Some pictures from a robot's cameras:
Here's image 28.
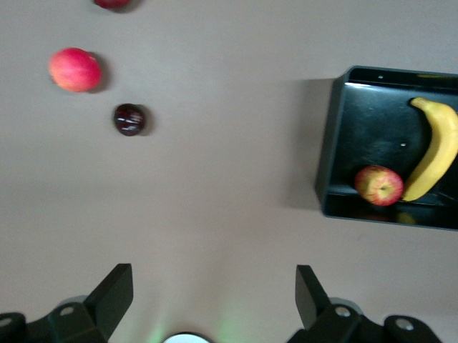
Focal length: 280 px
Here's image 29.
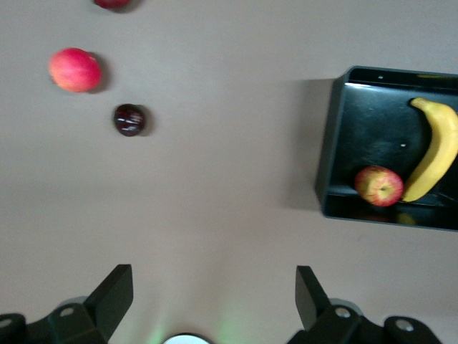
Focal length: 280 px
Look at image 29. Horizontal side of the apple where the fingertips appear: left
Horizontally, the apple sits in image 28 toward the right.
